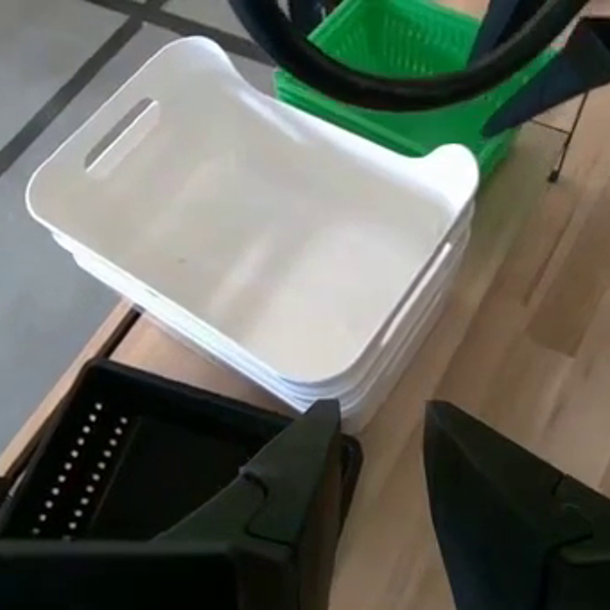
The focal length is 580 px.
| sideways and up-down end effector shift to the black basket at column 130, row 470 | left 0.137 m; down 0.144 m |
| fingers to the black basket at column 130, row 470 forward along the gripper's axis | 0.201 m |
